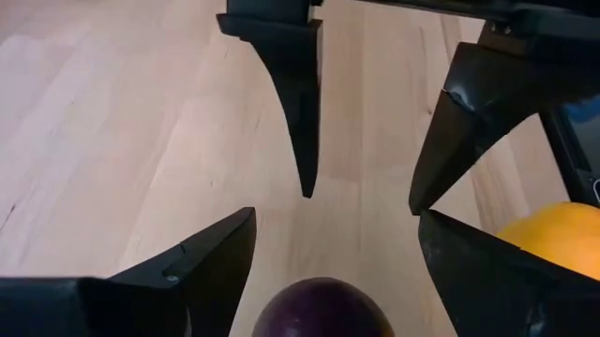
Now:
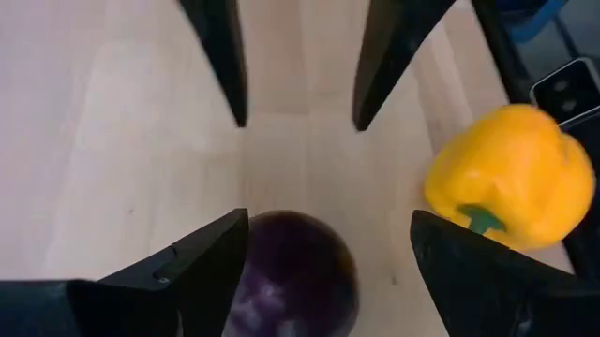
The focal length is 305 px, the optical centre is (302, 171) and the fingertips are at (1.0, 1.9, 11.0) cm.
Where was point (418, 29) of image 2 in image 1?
[486, 137]
